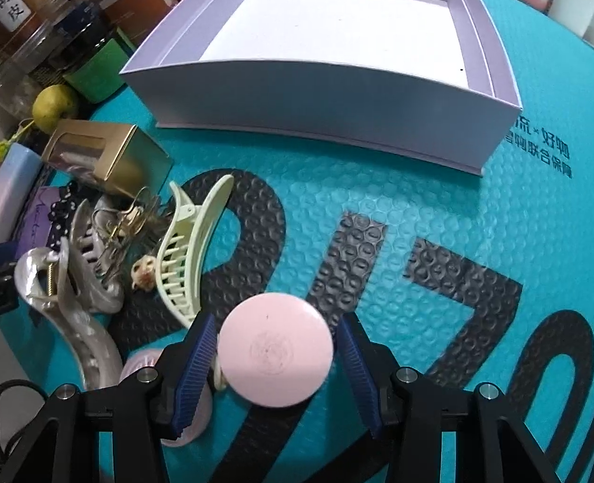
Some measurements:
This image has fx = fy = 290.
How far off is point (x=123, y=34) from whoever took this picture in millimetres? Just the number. 187
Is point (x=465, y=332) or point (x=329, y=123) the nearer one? point (x=465, y=332)
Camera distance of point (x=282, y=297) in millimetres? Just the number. 118
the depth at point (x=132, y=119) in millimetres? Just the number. 199
